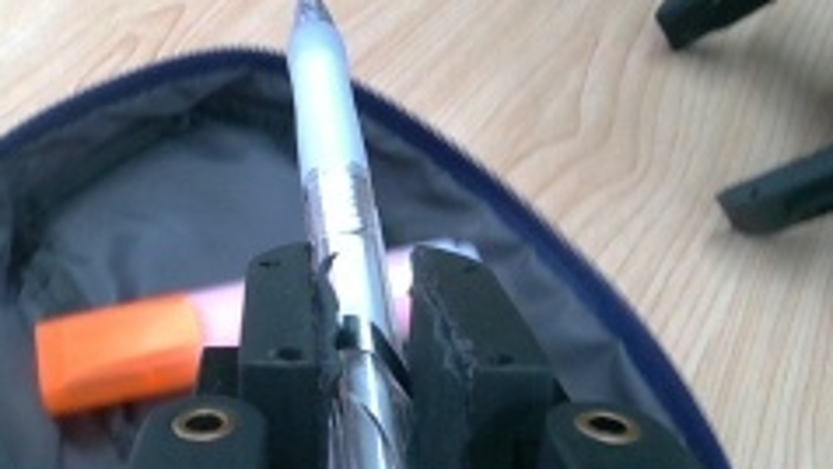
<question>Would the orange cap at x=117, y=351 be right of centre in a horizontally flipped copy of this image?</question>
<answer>yes</answer>
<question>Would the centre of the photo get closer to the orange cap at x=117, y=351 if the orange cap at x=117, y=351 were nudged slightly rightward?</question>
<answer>yes</answer>
